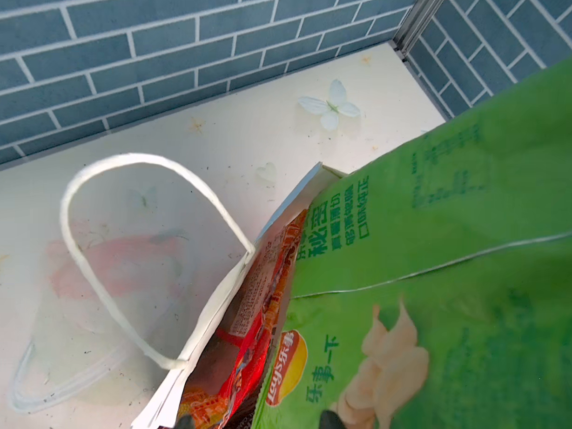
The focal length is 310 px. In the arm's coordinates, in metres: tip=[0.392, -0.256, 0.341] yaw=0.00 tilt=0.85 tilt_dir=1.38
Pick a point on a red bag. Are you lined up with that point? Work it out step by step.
Red bag: at (256, 307)
Spot straight below the gripper: (217, 387)
Offset right in the picture ≈ 0.028 m
Offset up in the picture ≈ 0.054 m
Picture right, in the arm's axes = (cos(yaw), sin(yaw)) = (cos(0.00), sin(0.00)) = (1.000, 0.000)
Picture up, in the arm's axes = (-sin(yaw), cos(yaw)) = (0.000, 1.000)
Move = offset right * picture right + offset up * picture up = 0.028 * (1.000, 0.000) + 0.054 * (0.000, 1.000) = (0.028, 0.054) m
Target = tip + move = (0.392, -0.256) + (0.028, 0.054) = (0.420, -0.202) m
Length of the move = sqrt(0.028^2 + 0.054^2) = 0.061 m
Lined up (within 0.02 m)? 0.061 >= 0.02, so no
